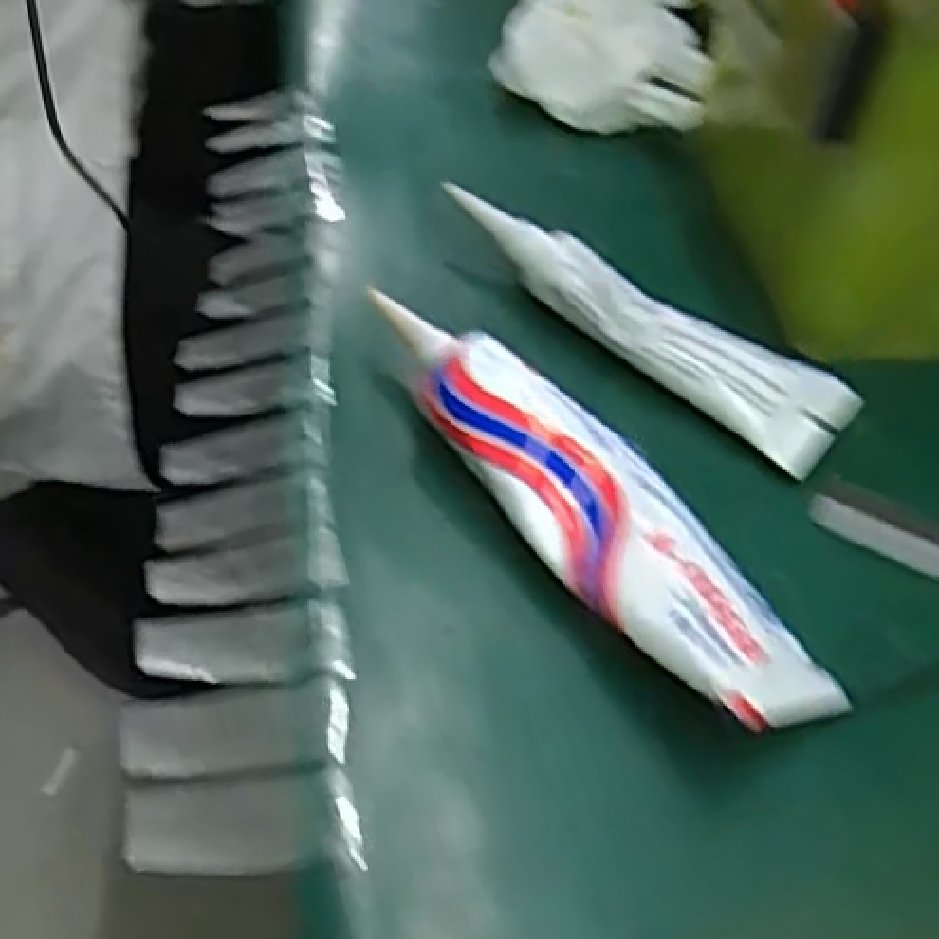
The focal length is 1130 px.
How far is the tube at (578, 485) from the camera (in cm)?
31.5
